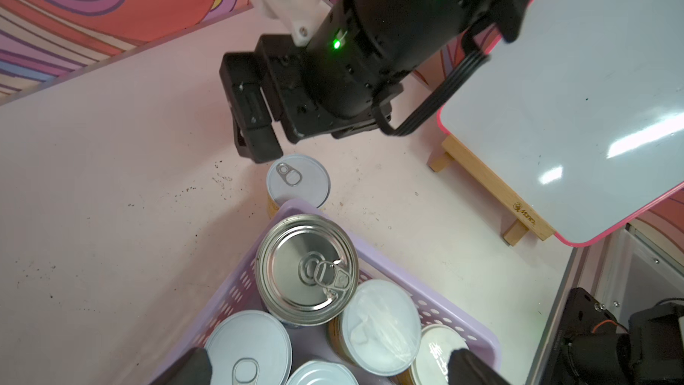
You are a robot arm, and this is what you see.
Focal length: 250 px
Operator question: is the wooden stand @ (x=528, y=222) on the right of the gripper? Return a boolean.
true
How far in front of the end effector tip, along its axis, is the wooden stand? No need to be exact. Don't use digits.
twenty-five centimetres
